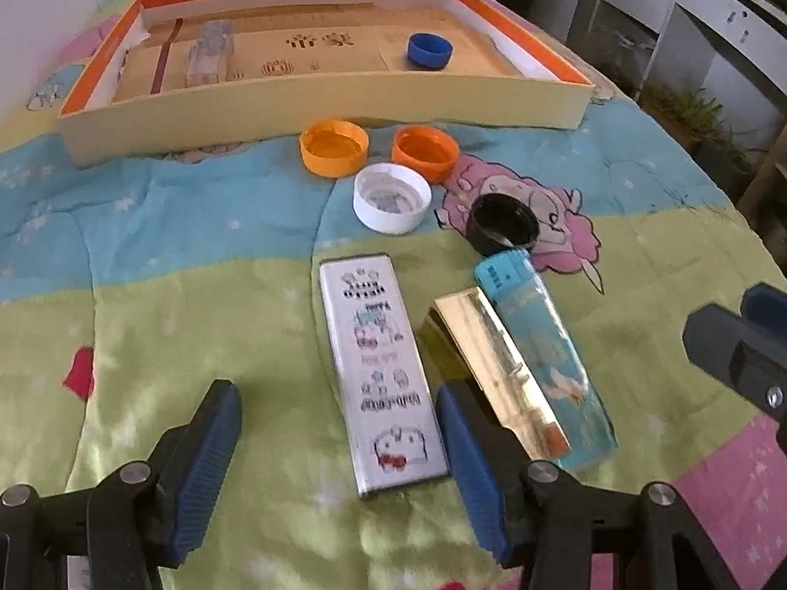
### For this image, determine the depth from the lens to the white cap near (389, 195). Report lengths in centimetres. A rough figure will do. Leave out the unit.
17

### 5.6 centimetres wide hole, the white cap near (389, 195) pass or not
Yes.

